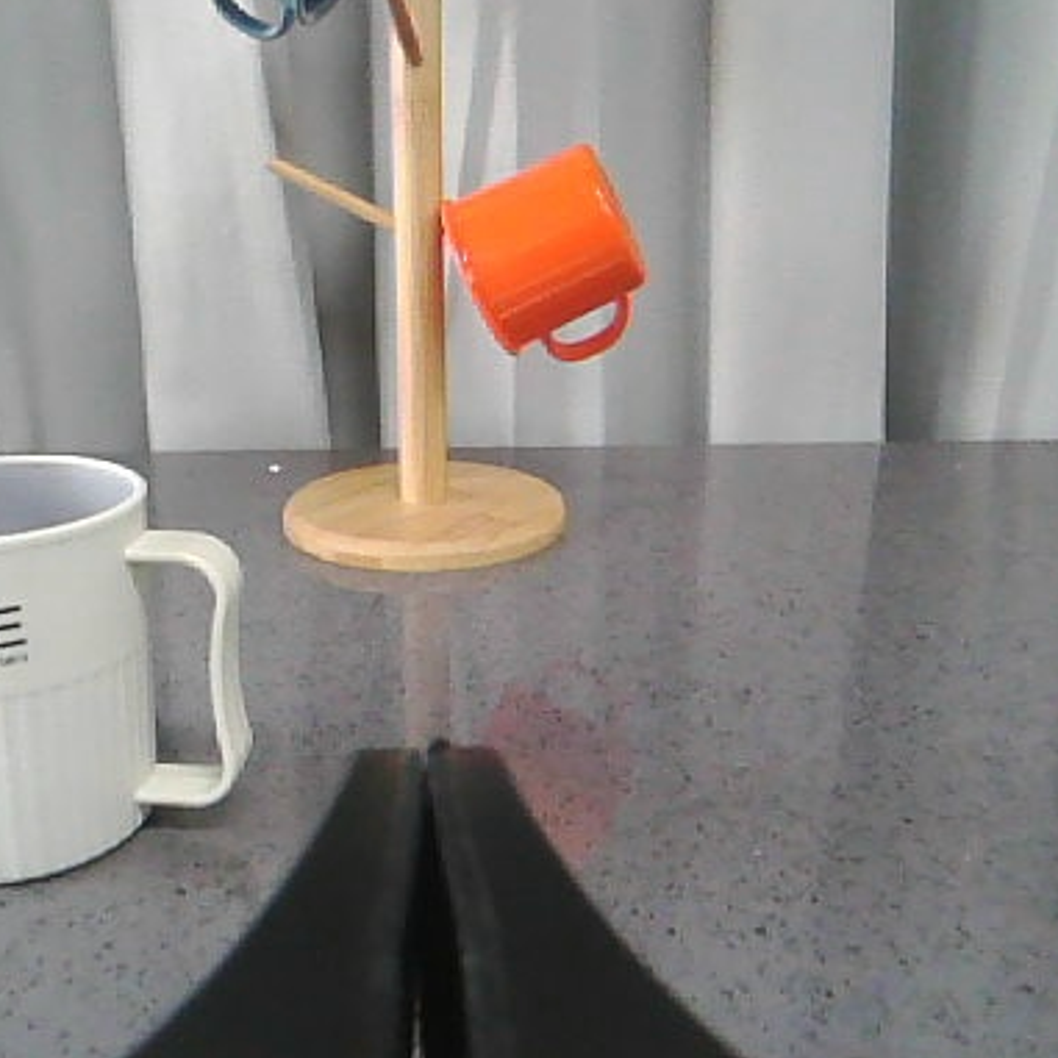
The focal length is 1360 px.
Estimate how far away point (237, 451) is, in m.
0.763
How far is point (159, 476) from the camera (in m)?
0.727
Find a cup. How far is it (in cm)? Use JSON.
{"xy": [26, 665], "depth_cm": 34.2}
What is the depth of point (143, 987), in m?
0.322
